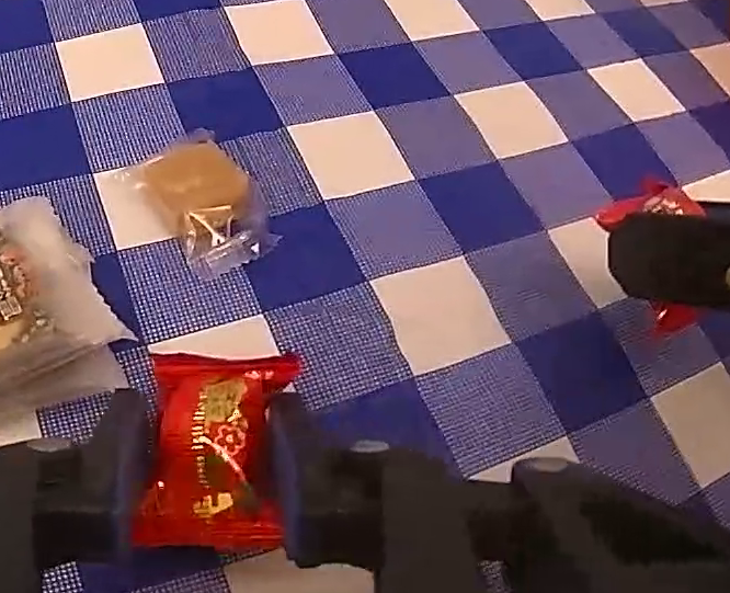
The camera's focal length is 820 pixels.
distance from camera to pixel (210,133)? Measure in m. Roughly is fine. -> I'd say 0.22 metres.
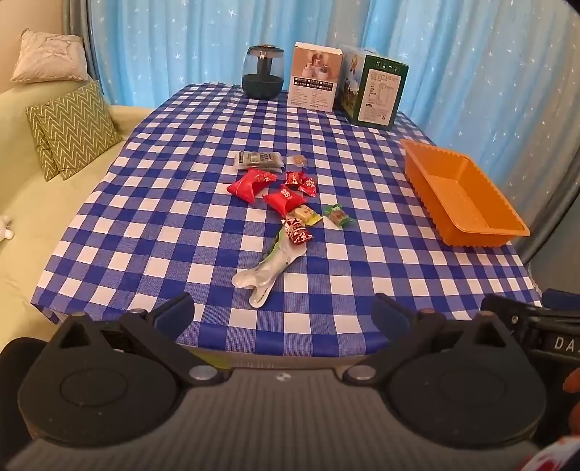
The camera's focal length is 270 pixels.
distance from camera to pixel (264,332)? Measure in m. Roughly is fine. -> I'd say 0.26 metres.
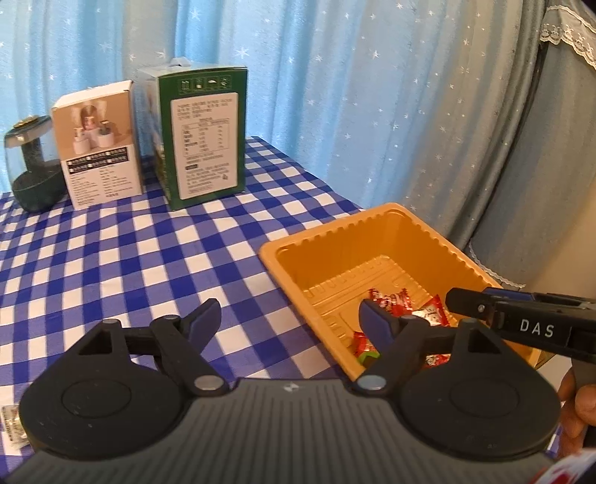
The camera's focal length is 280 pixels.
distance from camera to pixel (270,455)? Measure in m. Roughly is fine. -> I'd say 0.04 metres.
